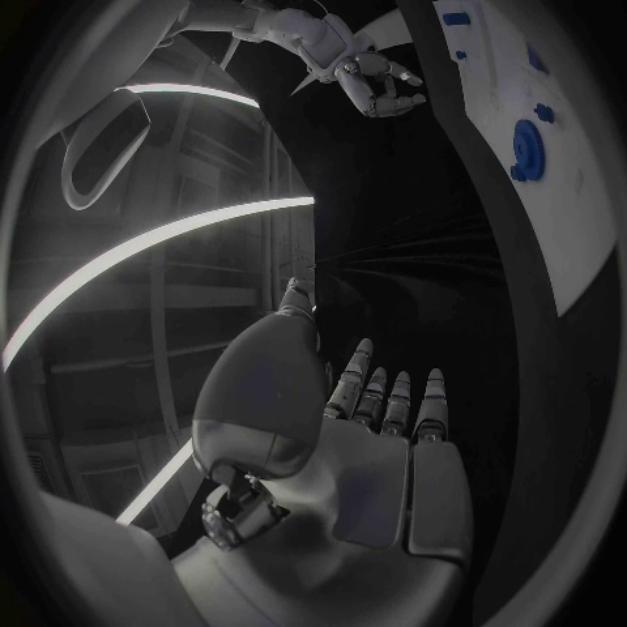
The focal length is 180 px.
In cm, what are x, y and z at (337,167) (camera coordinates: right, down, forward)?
(16.8, -92.1, 120.8)

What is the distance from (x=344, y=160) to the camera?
113.4cm

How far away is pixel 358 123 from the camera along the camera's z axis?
86.9cm

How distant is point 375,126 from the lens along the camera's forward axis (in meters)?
0.84

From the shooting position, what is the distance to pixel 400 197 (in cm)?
104.7

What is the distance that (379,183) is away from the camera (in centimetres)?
111.0

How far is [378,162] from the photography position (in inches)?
40.57

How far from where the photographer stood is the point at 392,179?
103.1cm

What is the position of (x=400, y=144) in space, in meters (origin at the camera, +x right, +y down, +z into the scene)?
(0.535, -0.869, 0.860)

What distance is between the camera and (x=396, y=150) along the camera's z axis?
90.4 cm

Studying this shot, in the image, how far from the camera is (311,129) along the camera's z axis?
1003 millimetres
